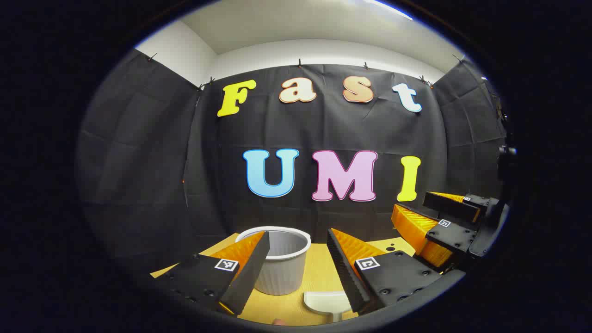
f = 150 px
Please determine whether the surface at (311, 139) is closer to the camera than the bin at (281, 263).
A) Yes
B) No
B) No

From this vantage point, how far off is the surface at (267, 277)?
A) 13.6 cm
B) 59.2 cm
C) 28.3 cm
D) 123.8 cm
C) 28.3 cm

Work out which of the surface at (385, 152) and the surface at (226, 253) is closer to the camera.
A) the surface at (226, 253)
B) the surface at (385, 152)
A) the surface at (226, 253)

the depth at the surface at (262, 68)?
A) 56.8 cm
B) 34.6 cm
C) 93.2 cm
D) 153.1 cm
C) 93.2 cm

Tell me how far into the scene the surface at (233, 215) sits, measured from the camera.
A) 85.2 cm
B) 151.1 cm
A) 85.2 cm

How much distance separates the camera from the surface at (273, 145)?
A) 83.6 cm
B) 27.8 cm
C) 48.2 cm
D) 16.1 cm
A) 83.6 cm

Checking: how far is the bin at (281, 263) from the surface at (226, 253)?
A) 51.2 cm
B) 26.7 cm
B) 26.7 cm

